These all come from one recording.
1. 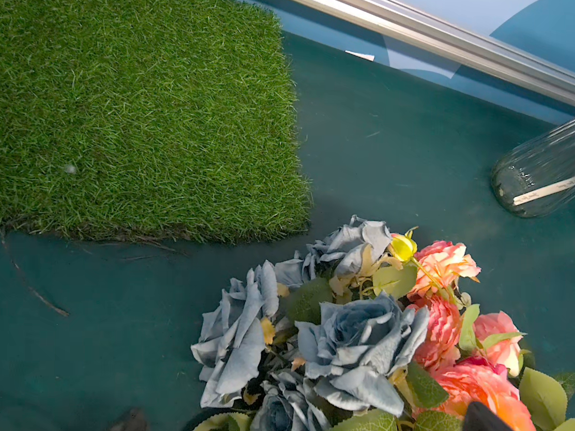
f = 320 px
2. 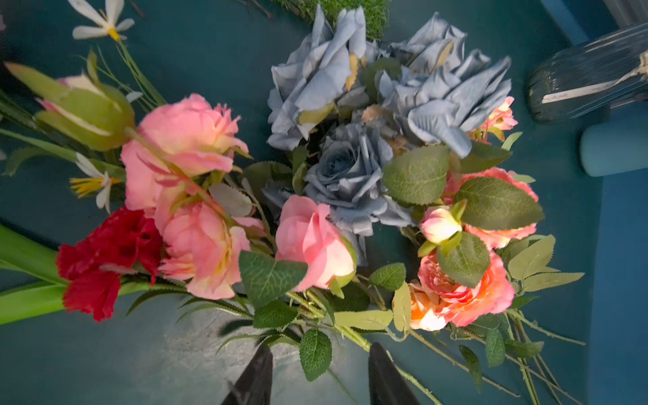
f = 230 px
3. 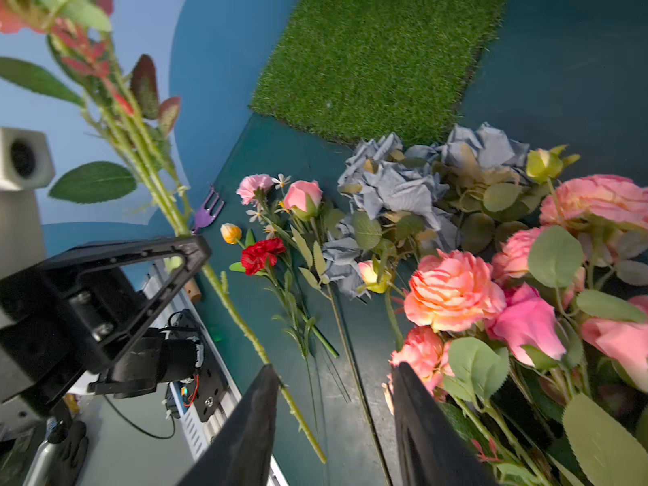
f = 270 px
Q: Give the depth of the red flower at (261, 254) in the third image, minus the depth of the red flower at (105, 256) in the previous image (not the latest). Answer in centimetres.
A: 32.7
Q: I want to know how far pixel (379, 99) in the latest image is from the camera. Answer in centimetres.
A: 43.2
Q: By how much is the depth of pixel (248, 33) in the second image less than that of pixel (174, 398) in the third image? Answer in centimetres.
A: 30.7
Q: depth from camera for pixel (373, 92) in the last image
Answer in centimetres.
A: 44.3
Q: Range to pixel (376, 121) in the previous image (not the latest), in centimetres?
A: 15.8
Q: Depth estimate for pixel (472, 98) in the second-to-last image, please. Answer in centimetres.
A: 13.9
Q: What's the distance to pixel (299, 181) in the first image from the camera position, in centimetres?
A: 34.0
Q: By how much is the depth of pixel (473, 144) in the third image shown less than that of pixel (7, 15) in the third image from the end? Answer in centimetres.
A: 4.5
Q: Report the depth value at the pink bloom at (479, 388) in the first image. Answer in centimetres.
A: 20.4
